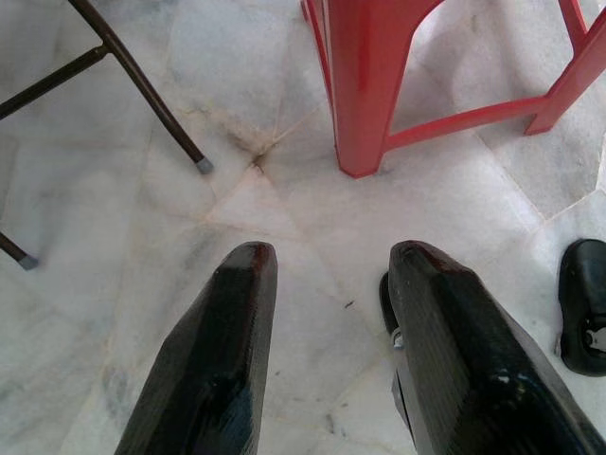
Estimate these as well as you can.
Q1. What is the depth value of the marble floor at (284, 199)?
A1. 26.1 inches.

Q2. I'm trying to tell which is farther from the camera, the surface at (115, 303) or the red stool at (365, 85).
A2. The surface at (115, 303).

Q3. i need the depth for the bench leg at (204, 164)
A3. 26.8 inches.

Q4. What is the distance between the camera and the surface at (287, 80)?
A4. 26.3 inches.

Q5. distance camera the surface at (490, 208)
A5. 24.0 inches.

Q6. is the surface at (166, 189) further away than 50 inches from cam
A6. No.

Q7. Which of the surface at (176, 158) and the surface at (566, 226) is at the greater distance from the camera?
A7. The surface at (176, 158).

